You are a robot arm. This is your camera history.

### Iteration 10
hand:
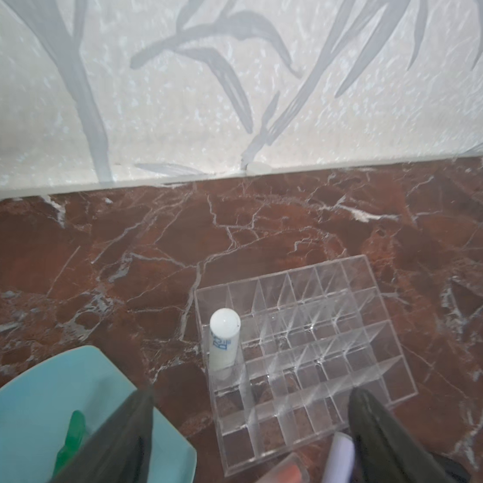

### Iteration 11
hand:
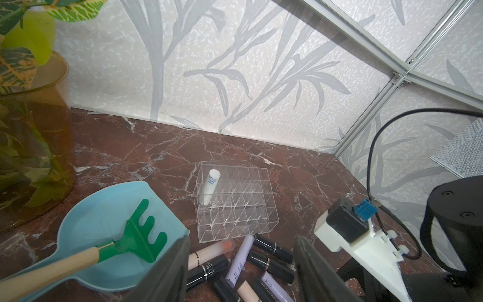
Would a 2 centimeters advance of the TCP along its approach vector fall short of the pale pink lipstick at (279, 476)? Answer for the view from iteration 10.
yes
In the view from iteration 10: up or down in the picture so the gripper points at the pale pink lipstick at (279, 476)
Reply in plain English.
Should be down.
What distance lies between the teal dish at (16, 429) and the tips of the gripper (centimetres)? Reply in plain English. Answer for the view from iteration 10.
The fingertips are 20.6 centimeters from the teal dish at (16, 429).
